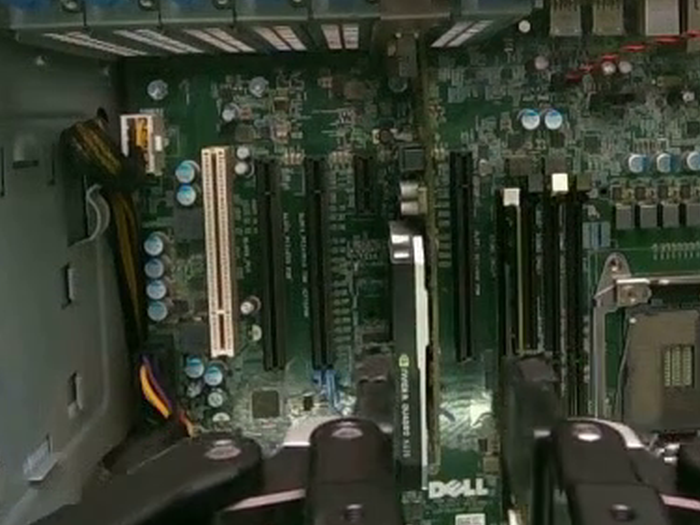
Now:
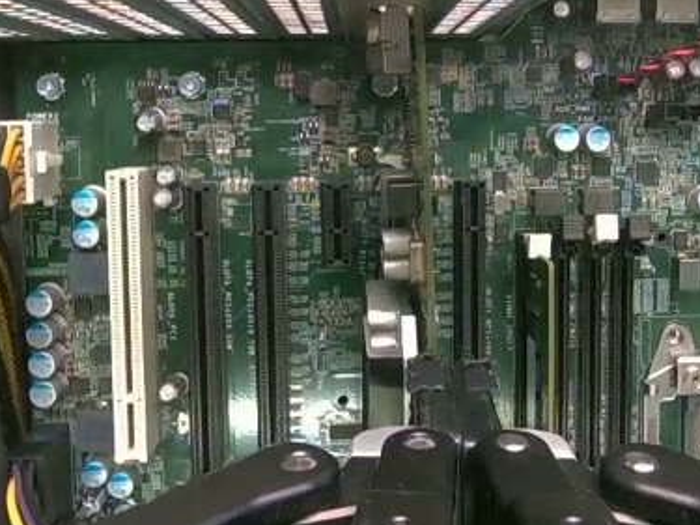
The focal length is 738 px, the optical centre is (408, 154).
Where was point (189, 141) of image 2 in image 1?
[257, 127]
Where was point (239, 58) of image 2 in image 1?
[292, 66]
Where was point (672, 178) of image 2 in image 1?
[610, 147]
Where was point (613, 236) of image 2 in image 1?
[564, 188]
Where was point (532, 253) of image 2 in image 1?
[506, 202]
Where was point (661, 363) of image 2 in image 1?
[605, 284]
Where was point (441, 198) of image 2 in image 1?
[440, 165]
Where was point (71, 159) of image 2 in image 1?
[173, 142]
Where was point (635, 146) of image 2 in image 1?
[582, 124]
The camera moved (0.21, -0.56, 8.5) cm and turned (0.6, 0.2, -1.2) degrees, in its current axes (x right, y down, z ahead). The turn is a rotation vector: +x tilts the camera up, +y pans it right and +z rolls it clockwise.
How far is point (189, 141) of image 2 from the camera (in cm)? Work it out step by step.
In image 1: (257, 127)
Lens distortion: small
Corrected for the turn = (257, 127) rotated by (-0.6, -0.2, 1.2) degrees = (255, 132)
Shift in x = 255 - 189 = 66 px
Pixels from centre = 255 - 408 = -153 px
Depth = (focal length * move right - pixels from centre * move ahead) / shift = (738 * 0.21 - (-153) * 8.5) / 66 = (154.98 - (-1300.5)) / 66 = 1455.48 / 66 = 22.1 cm
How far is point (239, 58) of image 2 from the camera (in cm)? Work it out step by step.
In image 1: (292, 66)
Lens distortion: small
Corrected for the turn = (292, 66) rotated by (-0.6, -0.2, 1.2) degrees = (291, 71)
Shift in x = 291 - 239 = 52 px
Pixels from centre = 291 - 408 = -117 px
Depth = (focal length * move right - pixels from centre * move ahead) / shift = (738 * 0.21 - (-117) * 8.5) / 52 = (154.98 - (-994.5)) / 52 = 1149.48 / 52 = 22.1 cm
